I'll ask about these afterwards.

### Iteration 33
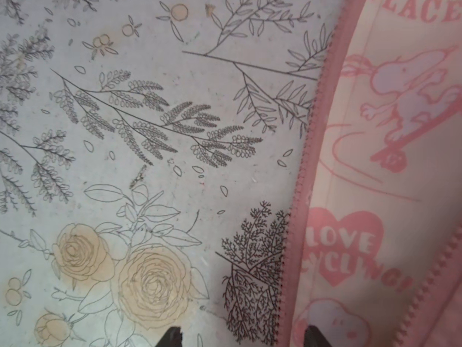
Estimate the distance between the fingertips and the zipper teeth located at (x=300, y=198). 6.1 centimetres

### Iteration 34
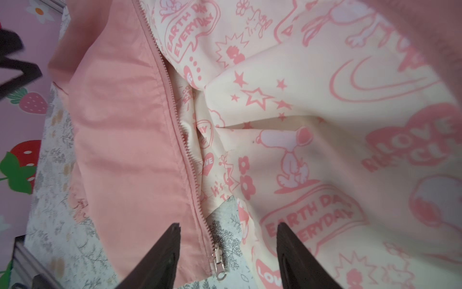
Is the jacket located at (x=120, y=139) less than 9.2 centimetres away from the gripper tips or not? no
